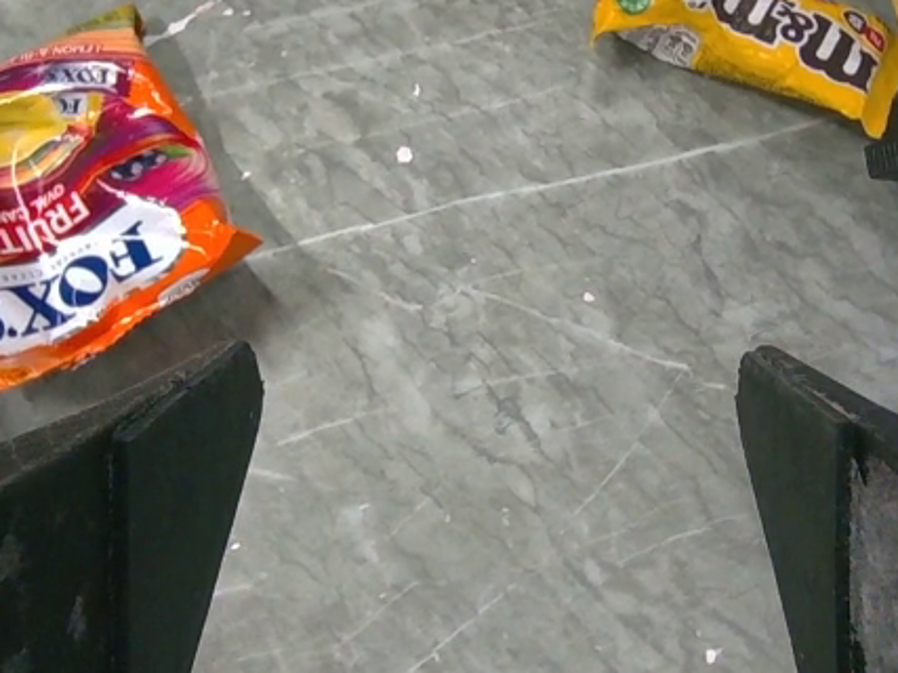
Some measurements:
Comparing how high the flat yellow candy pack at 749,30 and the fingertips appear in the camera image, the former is higher.
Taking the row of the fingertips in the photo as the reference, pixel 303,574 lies below it.
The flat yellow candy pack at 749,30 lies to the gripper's right.
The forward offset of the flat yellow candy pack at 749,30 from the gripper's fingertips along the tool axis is 7.2 inches.
